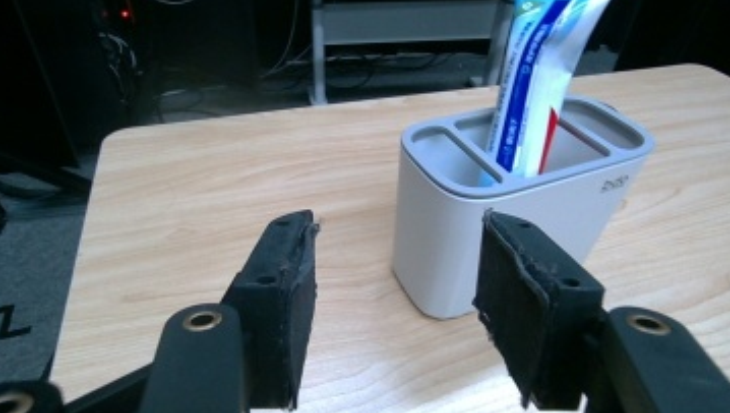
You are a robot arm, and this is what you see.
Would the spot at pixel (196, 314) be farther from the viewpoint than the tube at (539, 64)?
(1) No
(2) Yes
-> (1)
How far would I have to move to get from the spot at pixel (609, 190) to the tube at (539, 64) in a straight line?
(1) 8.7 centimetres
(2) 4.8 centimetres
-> (1)
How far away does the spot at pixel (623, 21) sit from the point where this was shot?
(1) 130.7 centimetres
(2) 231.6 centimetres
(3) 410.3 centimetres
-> (2)
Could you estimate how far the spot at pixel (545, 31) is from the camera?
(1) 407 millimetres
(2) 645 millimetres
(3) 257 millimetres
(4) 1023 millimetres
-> (3)
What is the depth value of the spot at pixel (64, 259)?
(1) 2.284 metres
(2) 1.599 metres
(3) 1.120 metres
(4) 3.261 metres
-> (3)
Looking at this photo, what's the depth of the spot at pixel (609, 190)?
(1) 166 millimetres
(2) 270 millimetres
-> (2)
